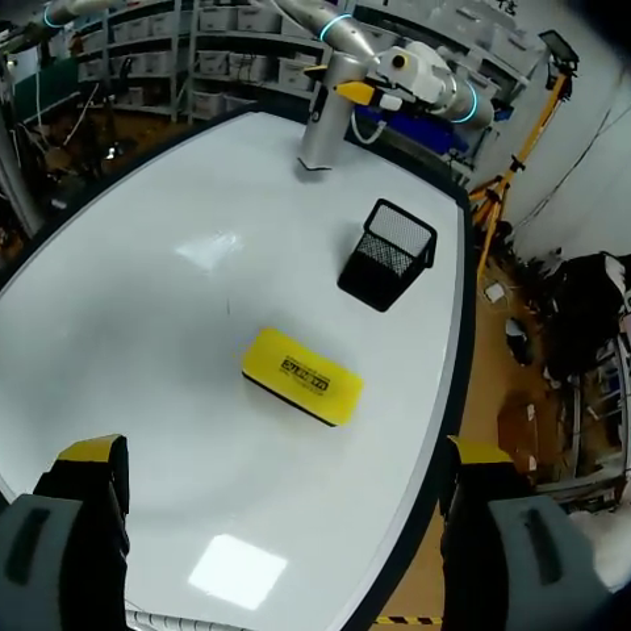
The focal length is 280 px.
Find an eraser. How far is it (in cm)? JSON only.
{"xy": [303, 376], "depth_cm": 24.3}
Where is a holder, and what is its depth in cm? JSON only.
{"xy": [385, 254], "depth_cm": 25.8}
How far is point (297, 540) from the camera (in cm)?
19.2
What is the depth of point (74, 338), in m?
0.243
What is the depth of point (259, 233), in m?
0.354
